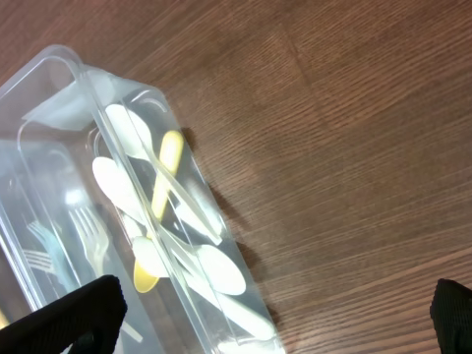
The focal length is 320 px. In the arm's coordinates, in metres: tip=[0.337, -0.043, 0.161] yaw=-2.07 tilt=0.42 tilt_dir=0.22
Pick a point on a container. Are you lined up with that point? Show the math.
Container: at (40, 128)
Where the gripper would land: (338, 195)
Offset right in the picture: about -0.269 m
Offset up in the picture: about 0.054 m
Picture right, in the arm's axes = (cos(yaw), sin(yaw)) = (cos(-2.07), sin(-2.07)) = (-0.479, -0.878)
Picture up, in the arm's axes = (-sin(yaw), cos(yaw)) = (0.878, -0.479)
Move = offset right * picture right + offset up * picture up = -0.269 * (-0.479, -0.878) + 0.054 * (0.878, -0.479) = (0.176, 0.210) m
Target = tip + move = (0.337, -0.043) + (0.176, 0.210) = (0.513, 0.167) m
Distance to move = sqrt(0.176^2 + 0.210^2) = 0.274 m
Lined up (within 0.02 m)? 0.274 >= 0.02, so no
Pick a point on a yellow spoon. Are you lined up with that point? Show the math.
Yellow spoon: at (172, 147)
Where the gripper would land: (338, 195)
Offset right in the picture: about -0.147 m
Offset up in the picture: about 0.037 m
Picture right, in the arm's axes = (cos(yaw), sin(yaw)) = (cos(-2.07), sin(-2.07)) = (-0.479, -0.878)
Picture up, in the arm's axes = (-sin(yaw), cos(yaw)) = (0.878, -0.479)
Move = offset right * picture right + offset up * picture up = -0.147 * (-0.479, -0.878) + 0.037 * (0.878, -0.479) = (0.103, 0.111) m
Target = tip + move = (0.337, -0.043) + (0.103, 0.111) = (0.440, 0.068) m
Distance to move = sqrt(0.103^2 + 0.111^2) = 0.151 m
Lined up (within 0.02 m)? 0.151 >= 0.02, so no
